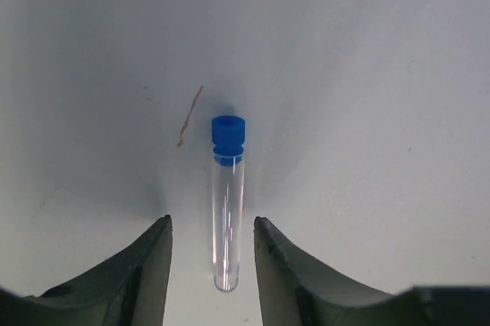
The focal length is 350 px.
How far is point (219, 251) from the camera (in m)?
0.167
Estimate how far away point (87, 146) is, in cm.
13.3
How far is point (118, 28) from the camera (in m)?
0.114
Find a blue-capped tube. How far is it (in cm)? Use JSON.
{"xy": [227, 128], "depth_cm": 12.6}
